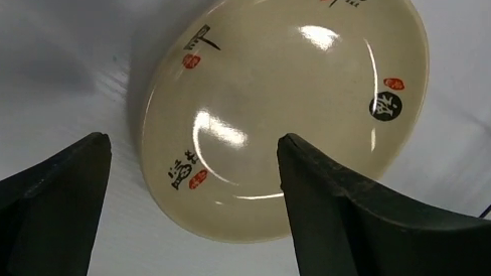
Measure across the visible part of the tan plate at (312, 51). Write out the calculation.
Physical size: about 14.7 cm
Edge pixels: (147, 183), (417, 15)
Size in pixels = sqrt((417 - 147)^2 + (183 - 15)^2) = 318 px
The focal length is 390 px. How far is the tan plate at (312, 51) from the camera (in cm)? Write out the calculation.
Depth = focal length * physical size / size in pixels = 390 * 14.7 / 318 = 18.0 cm
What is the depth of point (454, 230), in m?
0.046
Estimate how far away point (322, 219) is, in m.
0.097
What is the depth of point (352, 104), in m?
0.211
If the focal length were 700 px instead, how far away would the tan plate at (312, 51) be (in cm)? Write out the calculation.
Depth = focal length * physical size / size in pixels = 700 * 14.7 / 318 = 32.4 cm
